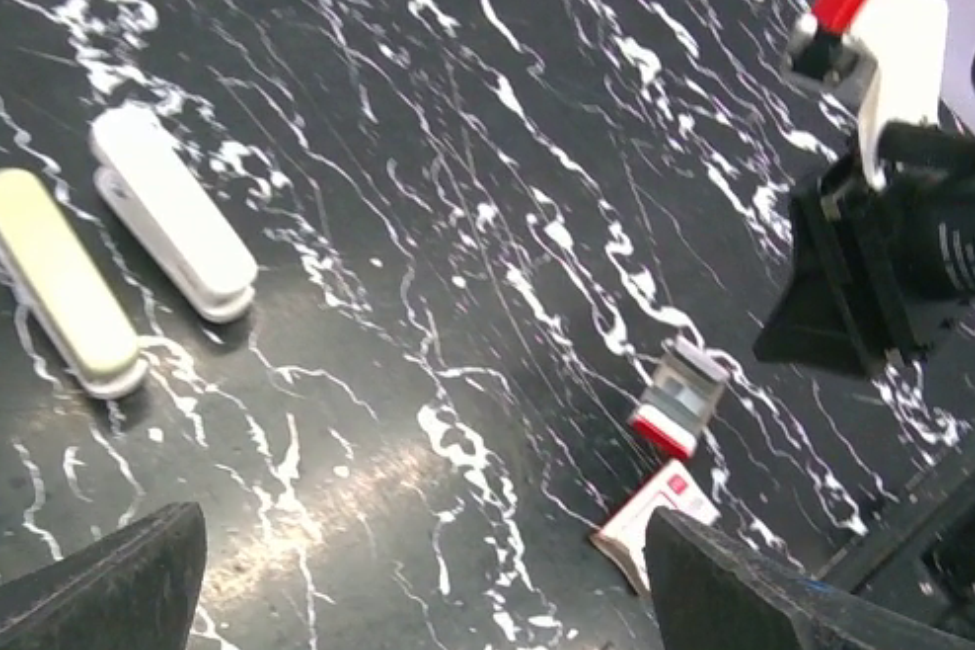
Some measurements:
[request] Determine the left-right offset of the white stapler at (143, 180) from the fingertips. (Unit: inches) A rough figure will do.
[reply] 5 inches left
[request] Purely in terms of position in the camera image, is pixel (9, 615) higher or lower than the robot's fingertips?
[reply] lower
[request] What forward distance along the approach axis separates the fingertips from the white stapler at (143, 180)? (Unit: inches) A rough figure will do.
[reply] around 10 inches
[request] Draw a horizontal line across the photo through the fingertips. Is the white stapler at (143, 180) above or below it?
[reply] above
